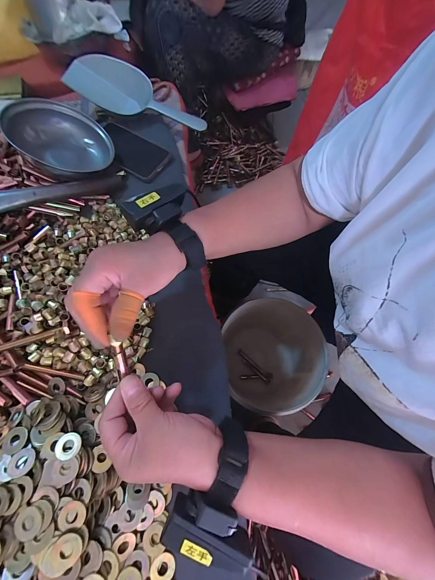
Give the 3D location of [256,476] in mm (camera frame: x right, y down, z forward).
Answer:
(33, 159, 195)

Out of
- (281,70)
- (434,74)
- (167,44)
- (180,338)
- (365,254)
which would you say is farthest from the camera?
(281,70)

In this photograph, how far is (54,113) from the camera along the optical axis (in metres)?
0.39

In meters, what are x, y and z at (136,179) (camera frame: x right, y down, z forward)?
(-0.146, -0.201, 0.416)

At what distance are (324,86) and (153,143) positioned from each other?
1.467 feet

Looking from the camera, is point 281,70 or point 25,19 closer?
point 25,19

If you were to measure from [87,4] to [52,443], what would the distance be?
781mm

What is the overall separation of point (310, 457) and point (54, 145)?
592 mm

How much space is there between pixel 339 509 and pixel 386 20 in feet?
2.16

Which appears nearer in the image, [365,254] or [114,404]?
[114,404]

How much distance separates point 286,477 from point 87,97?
71.7 centimetres

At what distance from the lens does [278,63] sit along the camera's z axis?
90.5 centimetres

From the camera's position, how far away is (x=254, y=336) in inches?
30.99

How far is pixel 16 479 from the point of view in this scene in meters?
0.23

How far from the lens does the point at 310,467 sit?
21.3cm

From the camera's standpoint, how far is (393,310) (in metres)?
0.22

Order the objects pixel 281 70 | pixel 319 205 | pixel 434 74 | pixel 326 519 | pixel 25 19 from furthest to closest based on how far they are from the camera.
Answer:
1. pixel 281 70
2. pixel 25 19
3. pixel 319 205
4. pixel 326 519
5. pixel 434 74

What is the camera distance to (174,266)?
24.3 centimetres

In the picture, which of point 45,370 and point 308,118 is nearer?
point 45,370

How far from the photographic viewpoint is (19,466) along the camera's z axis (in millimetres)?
229

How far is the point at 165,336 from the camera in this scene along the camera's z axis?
31.7 cm

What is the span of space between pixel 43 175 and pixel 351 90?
60.3 cm

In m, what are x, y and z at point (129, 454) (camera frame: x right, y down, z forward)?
(-0.074, 0.139, 0.194)
